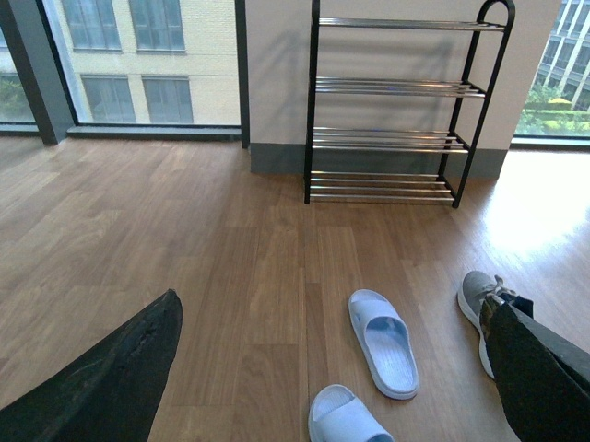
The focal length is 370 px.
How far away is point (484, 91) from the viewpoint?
1012 millimetres

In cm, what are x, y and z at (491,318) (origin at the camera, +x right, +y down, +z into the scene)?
(5.2, 2.4, 9.6)

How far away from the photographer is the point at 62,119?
1648 millimetres

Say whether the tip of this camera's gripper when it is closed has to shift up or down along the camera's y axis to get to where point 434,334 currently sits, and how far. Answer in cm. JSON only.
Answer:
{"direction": "down", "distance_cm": 20.2}

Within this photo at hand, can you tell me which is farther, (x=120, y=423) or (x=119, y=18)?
(x=119, y=18)

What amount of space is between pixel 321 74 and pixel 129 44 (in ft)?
3.165

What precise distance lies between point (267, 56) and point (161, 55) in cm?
71.6

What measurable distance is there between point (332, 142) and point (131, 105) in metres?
1.065

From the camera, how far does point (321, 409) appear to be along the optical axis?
59.3cm

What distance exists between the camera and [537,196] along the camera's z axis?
121.8 centimetres

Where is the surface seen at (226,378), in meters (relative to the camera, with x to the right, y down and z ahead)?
(-0.124, 0.277, 0.662)

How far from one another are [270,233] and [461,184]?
0.637 meters

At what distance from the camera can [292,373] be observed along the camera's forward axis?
0.674 metres

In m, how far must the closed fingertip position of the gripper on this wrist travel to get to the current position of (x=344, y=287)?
0.772

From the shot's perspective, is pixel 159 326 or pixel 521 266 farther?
pixel 521 266

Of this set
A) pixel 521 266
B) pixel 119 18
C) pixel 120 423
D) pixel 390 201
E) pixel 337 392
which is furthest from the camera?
pixel 119 18

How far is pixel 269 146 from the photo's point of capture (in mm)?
1297

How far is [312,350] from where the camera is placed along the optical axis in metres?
0.715

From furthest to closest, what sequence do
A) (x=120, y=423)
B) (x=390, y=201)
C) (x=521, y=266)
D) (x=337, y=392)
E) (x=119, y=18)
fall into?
(x=119, y=18), (x=390, y=201), (x=521, y=266), (x=337, y=392), (x=120, y=423)

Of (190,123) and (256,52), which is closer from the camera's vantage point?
(256,52)

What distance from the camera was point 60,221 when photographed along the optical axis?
3.616ft

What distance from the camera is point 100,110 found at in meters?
1.730

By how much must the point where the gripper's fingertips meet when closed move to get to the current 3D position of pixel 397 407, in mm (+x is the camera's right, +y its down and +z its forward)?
(168, 291, 527)

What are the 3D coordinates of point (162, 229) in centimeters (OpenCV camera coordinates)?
(-38.2, 1.1, 106.2)

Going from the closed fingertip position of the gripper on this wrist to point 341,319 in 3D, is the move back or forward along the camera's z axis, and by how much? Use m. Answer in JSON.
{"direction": "forward", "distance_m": 0.680}

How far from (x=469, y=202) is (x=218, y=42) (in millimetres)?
1174

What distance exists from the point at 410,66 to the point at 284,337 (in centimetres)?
84.4
